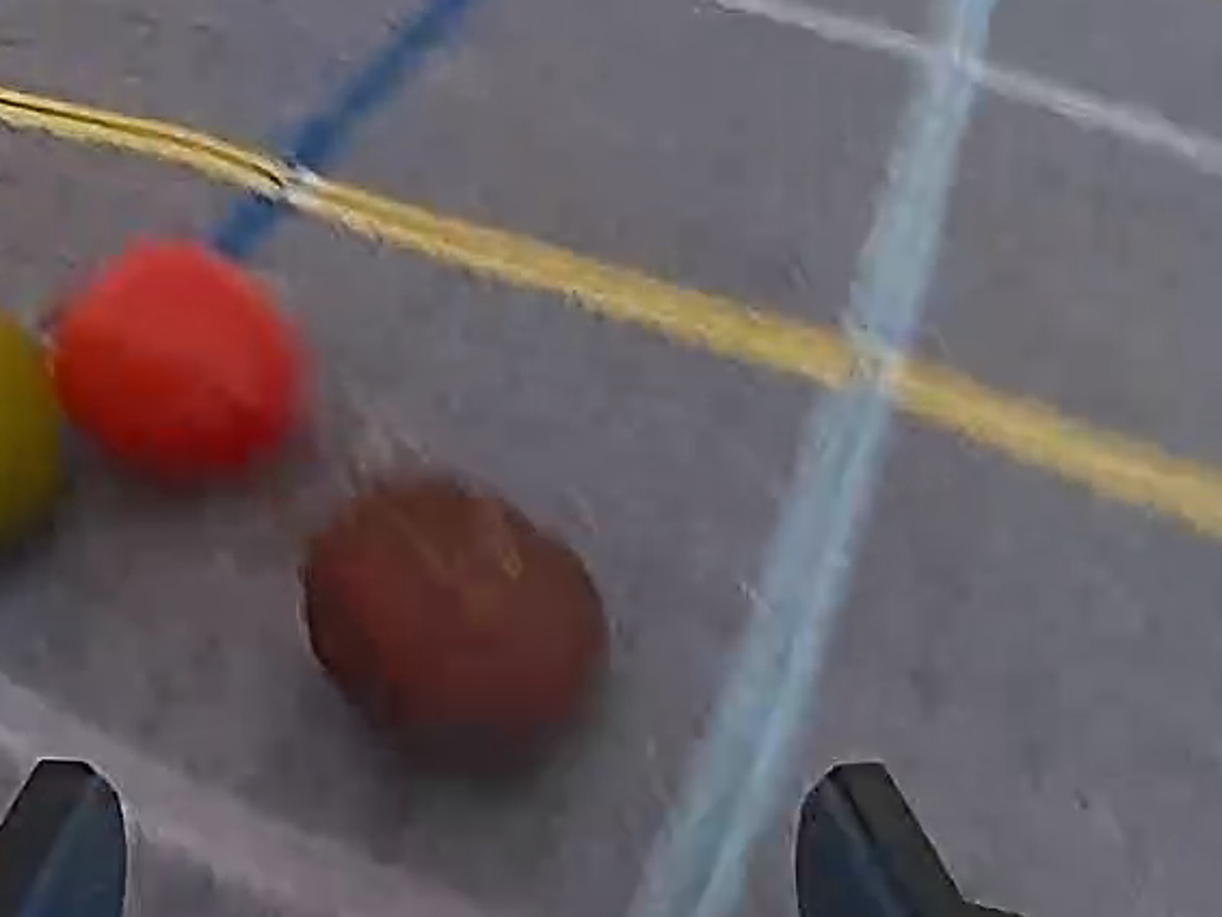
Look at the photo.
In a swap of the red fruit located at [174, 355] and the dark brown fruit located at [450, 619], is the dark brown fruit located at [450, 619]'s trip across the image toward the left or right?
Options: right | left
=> left
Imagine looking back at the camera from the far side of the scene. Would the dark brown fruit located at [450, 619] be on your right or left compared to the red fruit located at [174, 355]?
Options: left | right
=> left
